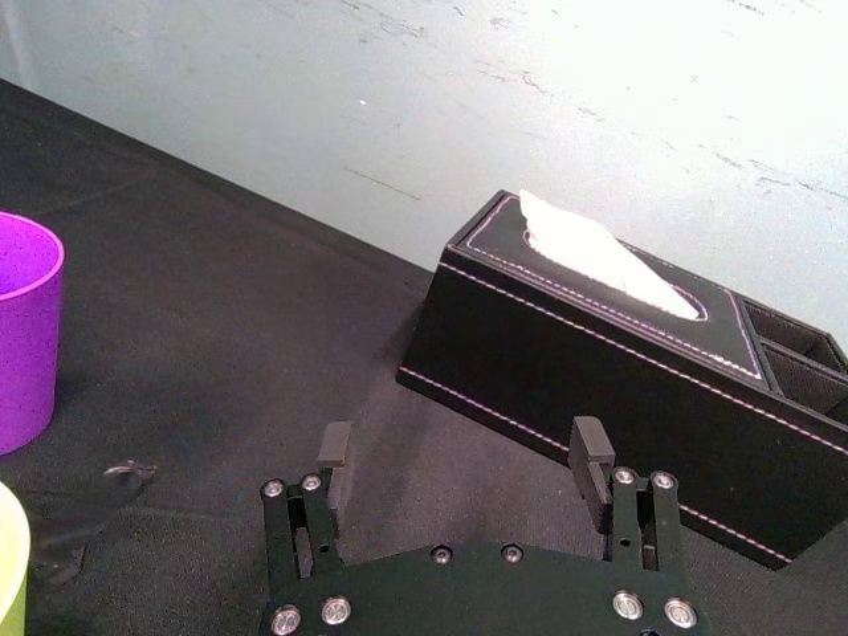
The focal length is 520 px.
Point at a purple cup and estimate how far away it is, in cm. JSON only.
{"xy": [20, 331], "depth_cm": 17.5}
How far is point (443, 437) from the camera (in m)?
0.290
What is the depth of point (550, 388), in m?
0.280
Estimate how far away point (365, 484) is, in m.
0.250
